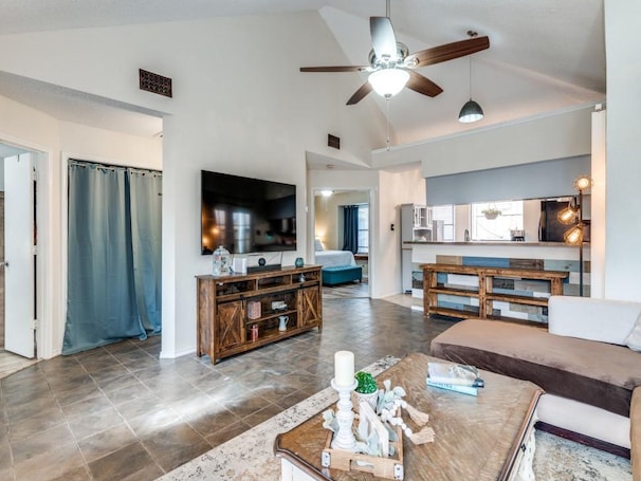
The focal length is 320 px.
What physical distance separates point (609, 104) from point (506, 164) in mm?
2114

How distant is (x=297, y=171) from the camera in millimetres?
4646

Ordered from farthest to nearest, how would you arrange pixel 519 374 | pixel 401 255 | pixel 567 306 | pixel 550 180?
pixel 401 255 → pixel 550 180 → pixel 567 306 → pixel 519 374

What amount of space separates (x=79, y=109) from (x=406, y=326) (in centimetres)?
452

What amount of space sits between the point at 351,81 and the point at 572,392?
17.5 ft

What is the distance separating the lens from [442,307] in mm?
5106

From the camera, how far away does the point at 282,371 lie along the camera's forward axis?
2.94 meters

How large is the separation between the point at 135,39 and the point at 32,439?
3.29m

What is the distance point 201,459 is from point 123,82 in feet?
10.2

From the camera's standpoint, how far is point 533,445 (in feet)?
5.16

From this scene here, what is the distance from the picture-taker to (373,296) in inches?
253

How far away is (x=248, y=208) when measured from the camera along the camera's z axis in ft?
12.4

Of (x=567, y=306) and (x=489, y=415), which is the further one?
(x=567, y=306)

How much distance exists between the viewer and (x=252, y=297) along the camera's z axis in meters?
3.59

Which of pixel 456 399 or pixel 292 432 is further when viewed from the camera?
pixel 456 399

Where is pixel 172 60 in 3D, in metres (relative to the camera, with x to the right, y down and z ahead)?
(-1.51, -1.84, 3.31)

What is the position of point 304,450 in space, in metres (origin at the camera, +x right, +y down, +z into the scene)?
(-0.06, 0.76, 1.15)

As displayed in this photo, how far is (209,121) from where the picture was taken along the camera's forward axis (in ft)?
11.8

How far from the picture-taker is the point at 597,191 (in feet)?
11.0

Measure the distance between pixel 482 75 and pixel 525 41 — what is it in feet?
5.38

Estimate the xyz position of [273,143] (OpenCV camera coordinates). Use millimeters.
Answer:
(-628, -1292, 4303)

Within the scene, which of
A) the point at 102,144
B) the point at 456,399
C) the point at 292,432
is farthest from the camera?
the point at 102,144

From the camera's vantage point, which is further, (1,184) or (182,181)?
(1,184)
